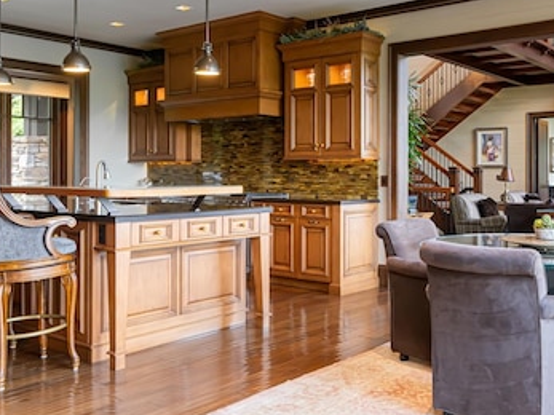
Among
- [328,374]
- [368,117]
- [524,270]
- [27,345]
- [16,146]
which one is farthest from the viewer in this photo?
[16,146]

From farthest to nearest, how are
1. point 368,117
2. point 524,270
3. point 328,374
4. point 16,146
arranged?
point 16,146 → point 368,117 → point 328,374 → point 524,270

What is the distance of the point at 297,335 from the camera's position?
4.64m

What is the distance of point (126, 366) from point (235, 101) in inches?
151

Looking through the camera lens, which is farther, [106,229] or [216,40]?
[216,40]

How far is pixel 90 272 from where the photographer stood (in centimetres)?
415

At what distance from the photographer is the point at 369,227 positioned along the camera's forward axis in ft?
21.6

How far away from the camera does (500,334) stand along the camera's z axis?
267cm

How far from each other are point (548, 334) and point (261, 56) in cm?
496

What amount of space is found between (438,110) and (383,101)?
5.87 m

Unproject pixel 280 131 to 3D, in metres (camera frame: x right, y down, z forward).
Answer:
(0.05, -0.91, 7.63)

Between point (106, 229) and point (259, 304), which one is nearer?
point (106, 229)

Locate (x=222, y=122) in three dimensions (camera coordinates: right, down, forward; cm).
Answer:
(-68, -109, 822)

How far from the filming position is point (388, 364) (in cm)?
386

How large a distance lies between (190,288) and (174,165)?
4.38m

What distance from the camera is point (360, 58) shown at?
631 centimetres

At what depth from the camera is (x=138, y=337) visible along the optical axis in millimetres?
4363

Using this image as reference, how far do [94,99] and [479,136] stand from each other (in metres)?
7.56

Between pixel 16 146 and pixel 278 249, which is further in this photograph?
pixel 16 146

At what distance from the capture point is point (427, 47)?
6.15m

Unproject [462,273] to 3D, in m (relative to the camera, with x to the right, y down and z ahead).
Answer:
(0.82, 0.29, 2.73)

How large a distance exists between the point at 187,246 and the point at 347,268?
212 cm

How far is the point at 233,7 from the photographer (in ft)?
21.6
